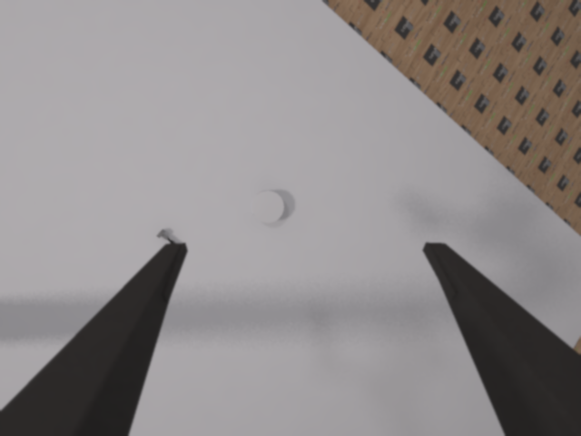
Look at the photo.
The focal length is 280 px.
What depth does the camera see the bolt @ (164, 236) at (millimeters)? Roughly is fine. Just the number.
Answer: 359
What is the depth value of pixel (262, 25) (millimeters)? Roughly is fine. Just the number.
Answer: 363
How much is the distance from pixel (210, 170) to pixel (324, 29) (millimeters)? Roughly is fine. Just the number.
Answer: 247
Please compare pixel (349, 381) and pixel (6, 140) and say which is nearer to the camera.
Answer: pixel (6, 140)
